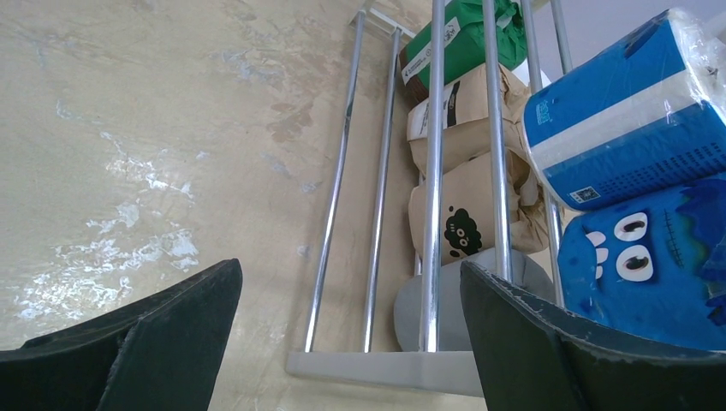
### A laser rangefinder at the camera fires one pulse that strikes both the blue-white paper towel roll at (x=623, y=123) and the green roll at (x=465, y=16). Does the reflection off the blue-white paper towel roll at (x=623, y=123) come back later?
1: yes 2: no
2

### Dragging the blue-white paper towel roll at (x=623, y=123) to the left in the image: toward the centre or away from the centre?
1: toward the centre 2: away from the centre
1

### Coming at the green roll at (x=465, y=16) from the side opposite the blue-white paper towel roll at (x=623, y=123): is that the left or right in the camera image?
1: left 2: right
1

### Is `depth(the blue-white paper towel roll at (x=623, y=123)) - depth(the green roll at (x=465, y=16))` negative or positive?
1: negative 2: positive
1

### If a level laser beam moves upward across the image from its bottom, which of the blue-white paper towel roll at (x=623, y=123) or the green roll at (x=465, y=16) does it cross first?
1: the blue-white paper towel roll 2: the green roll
1

